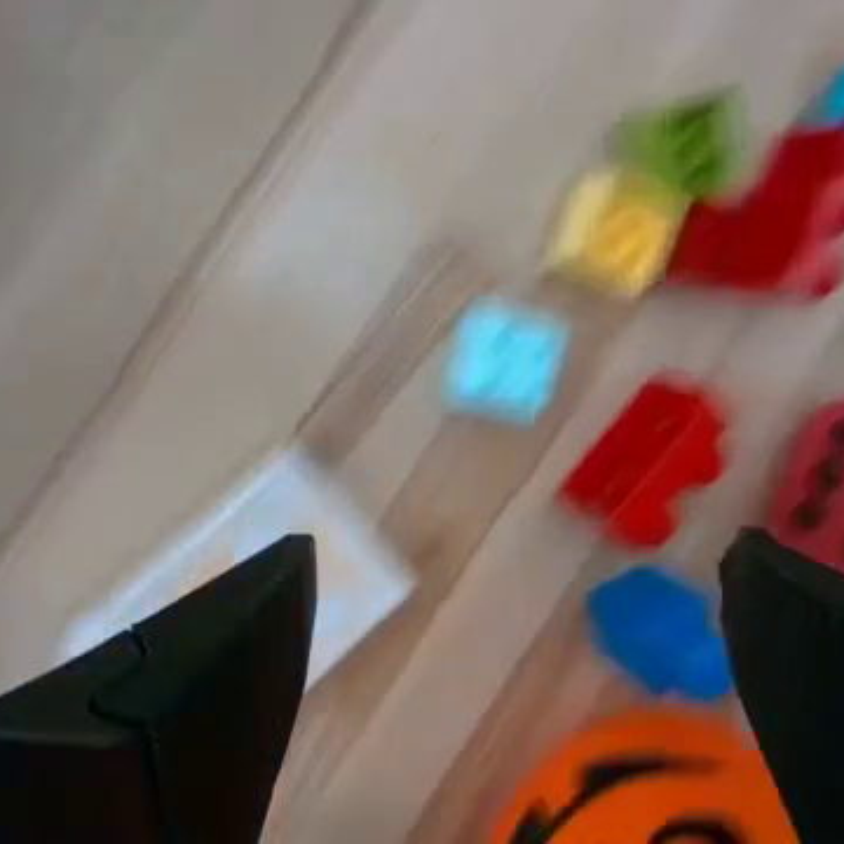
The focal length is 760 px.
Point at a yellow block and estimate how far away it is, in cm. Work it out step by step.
Location: (620, 219)
Opposite edges: (595, 284), (638, 177)
Size in the image = sqrt((638 - 595)^2 + (284 - 177)^2) = 115 px
Actual size ≈ 3.9 cm
Depth = focal length * actual size / size in the image = 760 * 3.9 / 115 = 25.8 cm
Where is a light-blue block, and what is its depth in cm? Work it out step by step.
Location: (512, 338)
Opposite edges: (457, 349), (559, 374)
Size in the image = sqrt((559 - 457)^2 + (374 - 349)^2) = 105 px
Actual size ≈ 3.7 cm
Depth = focal length * actual size / size in the image = 760 * 3.7 / 105 = 26.8 cm
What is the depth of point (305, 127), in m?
0.233
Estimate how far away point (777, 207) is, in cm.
29.1
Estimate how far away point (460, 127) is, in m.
0.252
